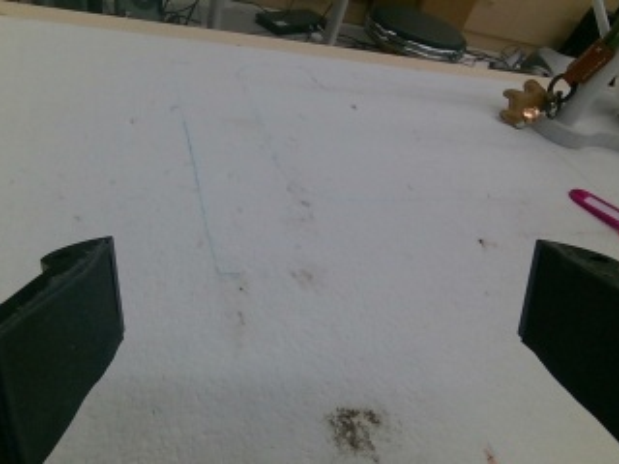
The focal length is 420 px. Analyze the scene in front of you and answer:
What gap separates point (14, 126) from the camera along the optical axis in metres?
0.225

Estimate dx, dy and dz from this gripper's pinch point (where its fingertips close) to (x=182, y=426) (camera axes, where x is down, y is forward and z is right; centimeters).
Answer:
(6.1, 3.1, -4.6)

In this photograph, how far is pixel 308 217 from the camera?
241 millimetres

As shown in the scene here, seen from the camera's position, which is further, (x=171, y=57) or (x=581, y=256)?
(x=171, y=57)

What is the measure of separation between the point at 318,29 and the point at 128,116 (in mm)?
1973

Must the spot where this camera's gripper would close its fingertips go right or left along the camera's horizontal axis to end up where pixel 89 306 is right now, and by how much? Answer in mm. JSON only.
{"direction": "left", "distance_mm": 41}

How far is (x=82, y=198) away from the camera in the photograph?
0.203 metres

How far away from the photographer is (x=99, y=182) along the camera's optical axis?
21.4cm

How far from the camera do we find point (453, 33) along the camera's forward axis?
132.9cm

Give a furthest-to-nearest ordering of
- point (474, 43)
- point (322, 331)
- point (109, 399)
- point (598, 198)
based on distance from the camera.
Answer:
point (474, 43), point (598, 198), point (322, 331), point (109, 399)

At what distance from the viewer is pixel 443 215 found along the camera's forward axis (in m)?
0.281

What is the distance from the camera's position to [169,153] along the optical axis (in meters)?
0.246

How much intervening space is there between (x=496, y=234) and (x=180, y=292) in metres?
0.206

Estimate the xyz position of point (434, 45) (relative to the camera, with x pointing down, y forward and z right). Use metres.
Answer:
(-0.538, 1.233, 0.357)

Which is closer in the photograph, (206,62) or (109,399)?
(109,399)

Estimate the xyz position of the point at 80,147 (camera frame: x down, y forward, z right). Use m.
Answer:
(-0.048, 0.228, -0.130)

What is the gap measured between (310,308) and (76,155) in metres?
0.153

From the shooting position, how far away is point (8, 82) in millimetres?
251

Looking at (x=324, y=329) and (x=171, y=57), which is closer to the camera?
(x=324, y=329)

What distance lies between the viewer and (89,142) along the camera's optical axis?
23.4 cm

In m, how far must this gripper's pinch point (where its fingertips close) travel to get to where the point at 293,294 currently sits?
0.089

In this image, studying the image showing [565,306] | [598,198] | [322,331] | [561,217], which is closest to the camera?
[565,306]

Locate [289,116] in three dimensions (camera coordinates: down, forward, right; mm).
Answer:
(-86, 315, -16)

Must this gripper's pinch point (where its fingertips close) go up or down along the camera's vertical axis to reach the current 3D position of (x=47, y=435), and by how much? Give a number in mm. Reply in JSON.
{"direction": "down", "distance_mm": 23}

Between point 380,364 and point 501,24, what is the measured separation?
2.667m

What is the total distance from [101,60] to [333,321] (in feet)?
0.843

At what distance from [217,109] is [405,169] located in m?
0.141
